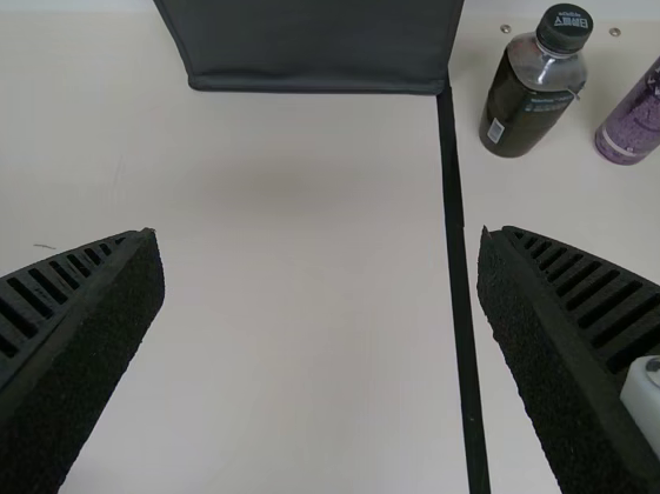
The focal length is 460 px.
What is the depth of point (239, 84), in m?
0.536
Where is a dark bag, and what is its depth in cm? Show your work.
Location: (301, 11)
Edges: (160, 11), (459, 11)
Size in pixels = 459 − 160 = 299 px
Actual size ≈ 29.3 cm
Depth = focal length × actual size / size in pixels = 460 × 29.3 / 299 = 45.1 cm
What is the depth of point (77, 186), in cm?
49.1
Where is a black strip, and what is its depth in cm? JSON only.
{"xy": [448, 140], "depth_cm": 51.8}
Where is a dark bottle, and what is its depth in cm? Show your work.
Location: (542, 73)
Edges: (499, 66), (576, 95)
Size in pixels = √((576 − 499)² + (95 − 66)²) = 82 px
Actual size ≈ 7.2 cm
Depth = focal length × actual size / size in pixels = 460 × 7.2 / 82 = 40.4 cm
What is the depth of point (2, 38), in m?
0.579
